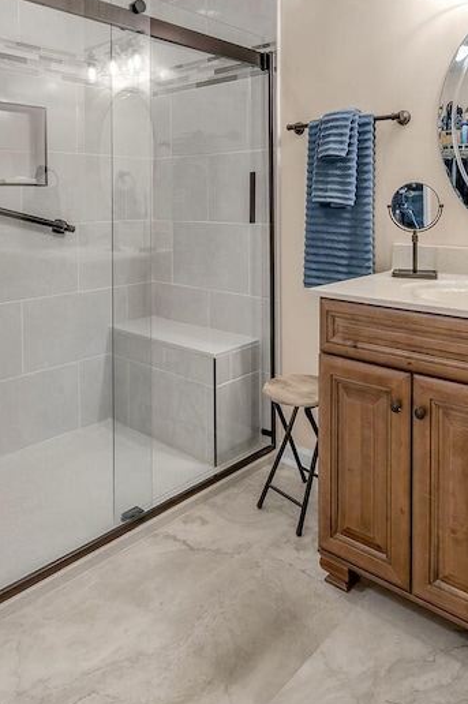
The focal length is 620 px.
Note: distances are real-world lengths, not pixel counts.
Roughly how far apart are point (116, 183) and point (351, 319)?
104 centimetres

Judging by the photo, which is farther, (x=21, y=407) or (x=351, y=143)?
(x=21, y=407)

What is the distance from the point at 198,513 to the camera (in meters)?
2.40

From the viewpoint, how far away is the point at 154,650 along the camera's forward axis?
5.82 feet

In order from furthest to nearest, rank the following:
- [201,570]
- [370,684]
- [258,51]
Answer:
[258,51] → [201,570] → [370,684]

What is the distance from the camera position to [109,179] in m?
2.22

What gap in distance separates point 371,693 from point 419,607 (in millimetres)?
345

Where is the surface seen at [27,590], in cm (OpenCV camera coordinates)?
(-60, 67, 200)

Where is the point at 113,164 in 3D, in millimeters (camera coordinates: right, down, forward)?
(-442, -693, 2195)

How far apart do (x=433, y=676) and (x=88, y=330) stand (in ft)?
5.81

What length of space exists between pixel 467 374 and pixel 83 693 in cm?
118

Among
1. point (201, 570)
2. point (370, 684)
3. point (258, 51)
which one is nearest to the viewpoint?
point (370, 684)

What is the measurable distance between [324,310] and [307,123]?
961 mm

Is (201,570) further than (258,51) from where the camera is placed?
No

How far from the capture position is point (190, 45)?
7.66 ft

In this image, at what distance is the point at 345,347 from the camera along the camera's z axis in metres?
1.79

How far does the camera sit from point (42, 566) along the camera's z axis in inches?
82.0

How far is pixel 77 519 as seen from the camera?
232 centimetres

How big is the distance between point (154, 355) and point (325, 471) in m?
0.95

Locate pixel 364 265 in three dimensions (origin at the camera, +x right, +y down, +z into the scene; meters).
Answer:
(0.48, -0.32, 2.22)

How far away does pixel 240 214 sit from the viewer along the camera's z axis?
2.63 metres

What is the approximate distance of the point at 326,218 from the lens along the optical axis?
2.28 metres
